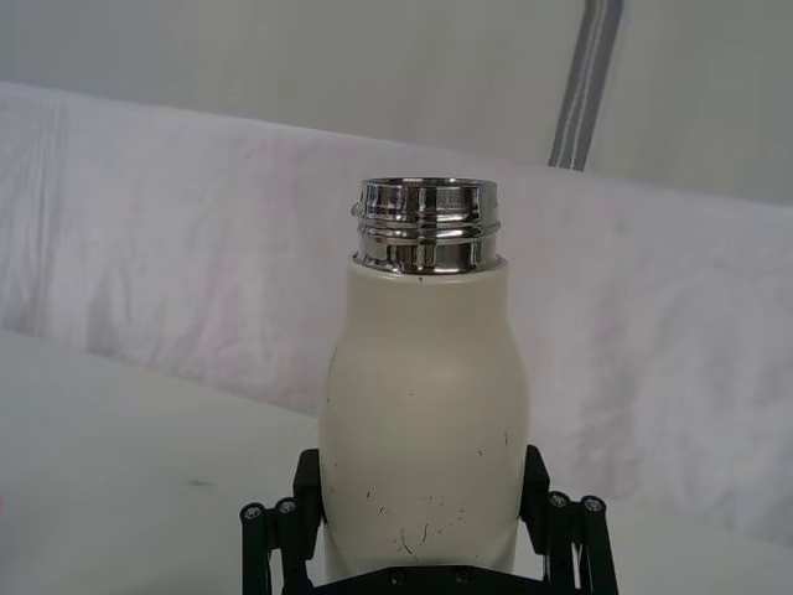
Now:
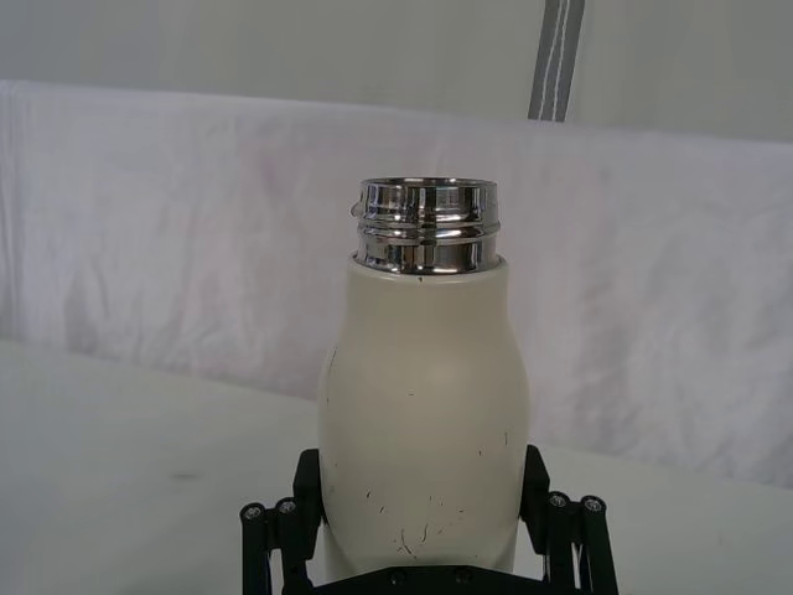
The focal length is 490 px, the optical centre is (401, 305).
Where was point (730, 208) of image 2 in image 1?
[740, 265]
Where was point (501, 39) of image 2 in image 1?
[528, 87]
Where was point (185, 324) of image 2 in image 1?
[204, 334]
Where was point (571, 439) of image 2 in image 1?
[573, 478]
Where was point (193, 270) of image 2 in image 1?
[218, 284]
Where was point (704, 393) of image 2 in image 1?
[707, 443]
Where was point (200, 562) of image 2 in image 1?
[212, 566]
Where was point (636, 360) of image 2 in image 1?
[641, 405]
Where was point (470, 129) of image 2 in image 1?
[495, 171]
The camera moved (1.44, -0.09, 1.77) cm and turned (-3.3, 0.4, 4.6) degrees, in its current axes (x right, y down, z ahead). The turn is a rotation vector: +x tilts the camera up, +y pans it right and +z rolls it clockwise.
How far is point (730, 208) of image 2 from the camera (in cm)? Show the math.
Match in image 1: (740, 265)
Lens distortion: small
Corrected for the turn = (740, 265) rotated by (3.3, -0.4, -4.6) degrees = (732, 210)
Parallax in x = 732 - 730 = 2 px, too small to triangulate
Estimated depth: about 45.7 cm
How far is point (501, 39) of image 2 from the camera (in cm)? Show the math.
Match in image 1: (528, 87)
Lens distortion: small
Corrected for the turn = (528, 87) rotated by (3.3, -0.4, -4.6) degrees = (508, 43)
Parallax in x = 508 - 501 = 7 px, too small to triangulate
Estimated depth: about 68.3 cm
